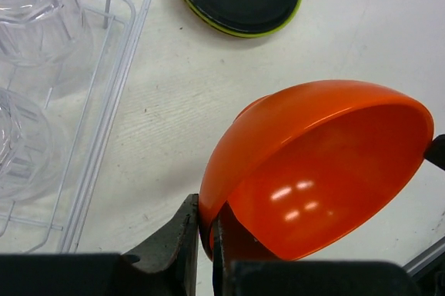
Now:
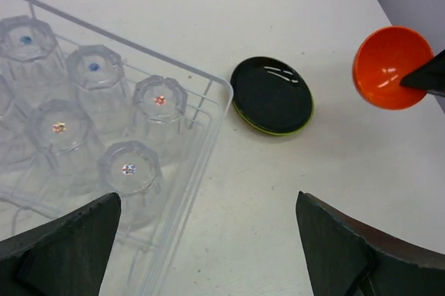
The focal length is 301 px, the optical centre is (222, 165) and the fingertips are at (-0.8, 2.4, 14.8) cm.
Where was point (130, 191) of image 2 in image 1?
out of view
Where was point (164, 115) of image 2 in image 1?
[13, 8]
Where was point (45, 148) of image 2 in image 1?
out of view
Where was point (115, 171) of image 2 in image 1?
out of view
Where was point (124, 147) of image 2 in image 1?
out of view
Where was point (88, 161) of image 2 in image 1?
out of view
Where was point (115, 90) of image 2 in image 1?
out of view
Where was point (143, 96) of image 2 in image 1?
out of view
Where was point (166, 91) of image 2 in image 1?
out of view
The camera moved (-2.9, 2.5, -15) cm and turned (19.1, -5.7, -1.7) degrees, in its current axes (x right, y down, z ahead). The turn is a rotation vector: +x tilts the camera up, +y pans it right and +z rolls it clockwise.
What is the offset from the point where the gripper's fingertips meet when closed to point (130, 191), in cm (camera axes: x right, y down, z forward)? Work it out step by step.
Match in image 1: out of view, so can't triangulate
Depth by eye ≈ 30.8 cm
Right of the camera = (x - centre x) × depth / focal length = (130 - 222) × 30.8 / 301 = -9.4 cm
Down from the camera = (y - centre y) × depth / focal length = (191 - 165) × 30.8 / 301 = 2.7 cm
From the fingertips = (right, down, depth) - fingertips = (-9.4, 2.7, 30.8) - (-0.8, 2.4, 14.8) = (-8.6, 0.3, 16.0) cm
Between the fingers? no
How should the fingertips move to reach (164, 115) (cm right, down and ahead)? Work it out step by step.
Match in image 1: (13, 8)
Lens distortion: small
Corrected for the turn = (13, 8) rotated by (-19.1, 5.7, 1.7) degrees = (76, 121)
Parallax in x = 76 - 164 = -88 px
Pixels from centre = 76 - 222 = -146 px
Depth = (focal length × move right - pixels from centre × move ahead) / parallax = (301 × (-2.9) - (-146) × (-15)) / (-88) = (-872.9 - 2190) / (-88) = -3062.9 / (-88) = 34.8 cm
Right of the camera = (x - centre x) × depth / focal length = (164 - 222) × 34.8 / 301 = -6.7 cm
Down from the camera = (y - centre y) × depth / focal length = (115 - 165) × 34.8 / 301 = -5.8 cm
From the fingertips = (right, down, depth) - fingertips = (-6.7, -5.8, 34.8) - (-0.8, 2.4, 14.8) = (-5.9, -8.2, 20.0) cm
Between the fingers? no
